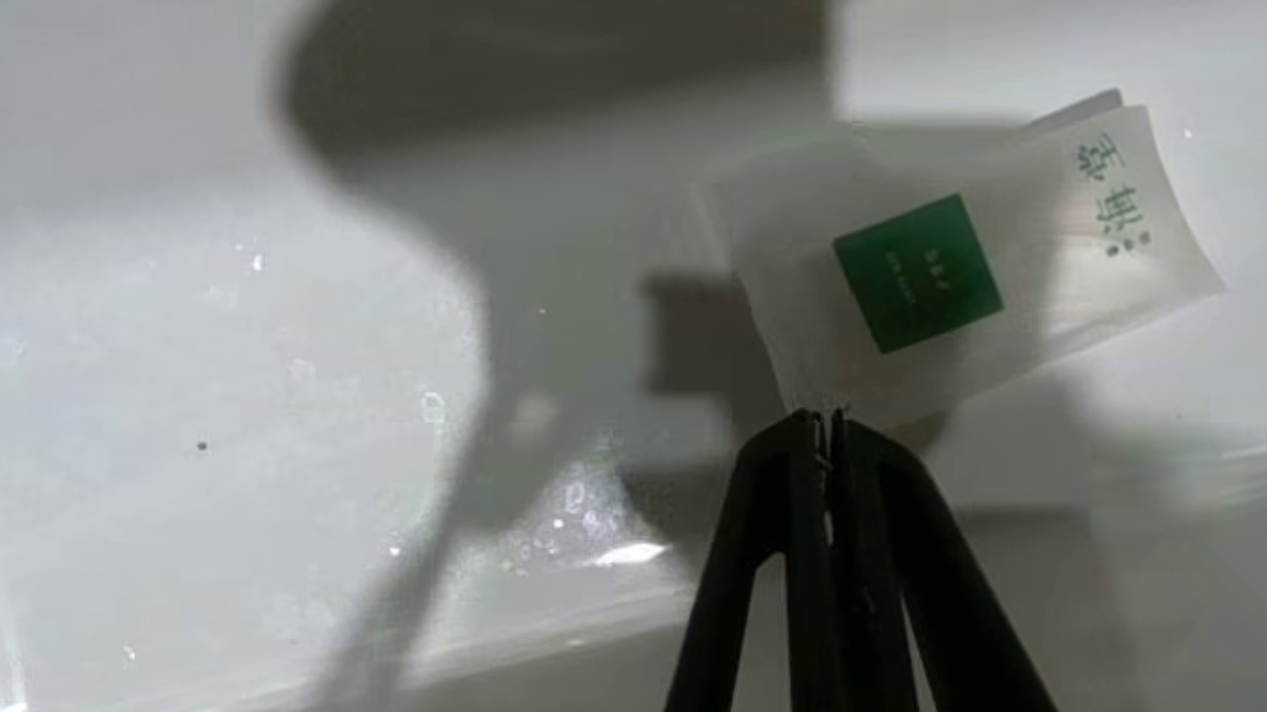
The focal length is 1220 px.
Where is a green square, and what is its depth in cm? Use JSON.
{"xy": [957, 262], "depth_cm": 25.1}
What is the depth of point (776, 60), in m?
0.256
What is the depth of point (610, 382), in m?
0.273
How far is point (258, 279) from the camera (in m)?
0.262
